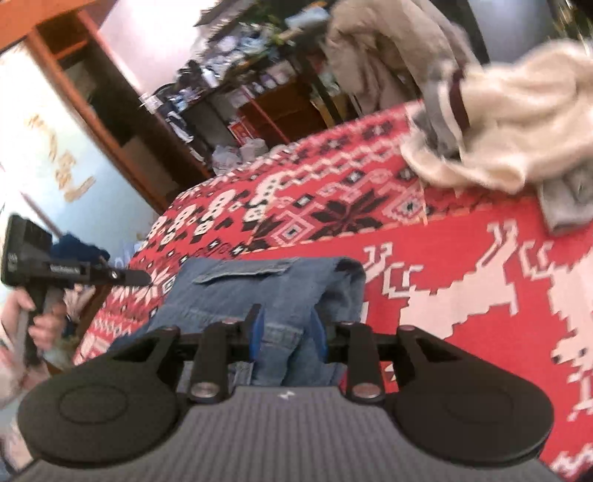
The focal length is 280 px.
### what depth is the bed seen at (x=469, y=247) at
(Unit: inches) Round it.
~7 in

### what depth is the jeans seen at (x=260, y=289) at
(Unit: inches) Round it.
~9 in

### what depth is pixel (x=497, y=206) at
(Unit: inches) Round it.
~7 in

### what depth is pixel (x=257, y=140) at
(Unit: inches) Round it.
~75 in

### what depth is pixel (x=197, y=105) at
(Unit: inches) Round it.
~86 in

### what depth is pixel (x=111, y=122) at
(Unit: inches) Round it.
~93 in

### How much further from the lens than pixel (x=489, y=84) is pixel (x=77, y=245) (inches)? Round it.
~39 in

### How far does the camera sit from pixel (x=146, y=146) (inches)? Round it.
~105 in

